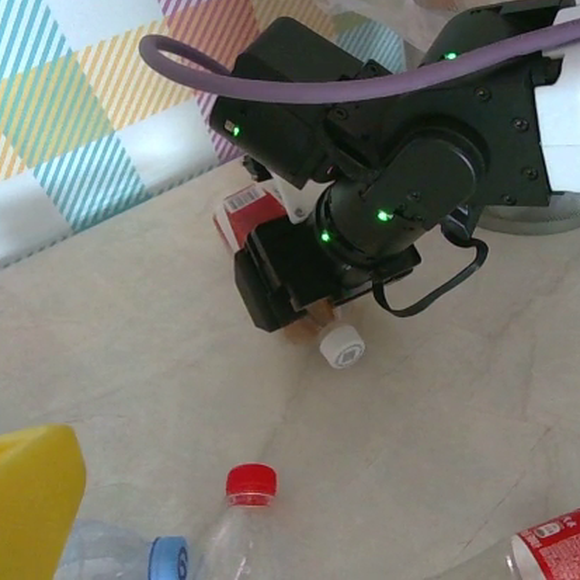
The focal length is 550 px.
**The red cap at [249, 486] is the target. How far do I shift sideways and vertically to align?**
0.065 metres to the left, then 0.212 metres down

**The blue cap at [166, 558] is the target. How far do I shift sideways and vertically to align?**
0.110 metres to the left, then 0.234 metres down

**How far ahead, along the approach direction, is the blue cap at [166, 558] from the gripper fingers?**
0.140 metres

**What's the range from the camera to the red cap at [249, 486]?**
0.340 metres

